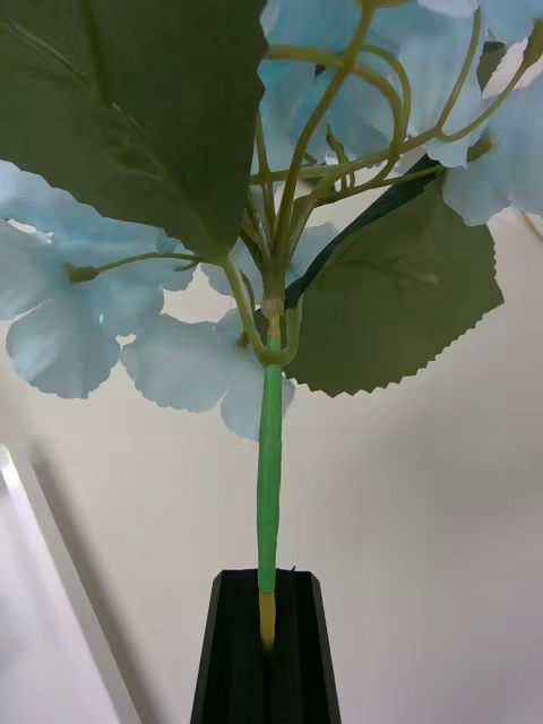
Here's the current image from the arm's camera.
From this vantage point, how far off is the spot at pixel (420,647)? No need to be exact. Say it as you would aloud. thirty-four centimetres
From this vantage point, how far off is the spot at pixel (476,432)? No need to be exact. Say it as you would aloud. thirty-nine centimetres
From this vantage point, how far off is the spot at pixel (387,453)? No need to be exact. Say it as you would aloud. thirty-eight centimetres
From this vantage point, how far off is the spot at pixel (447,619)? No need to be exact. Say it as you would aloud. thirty-five centimetres
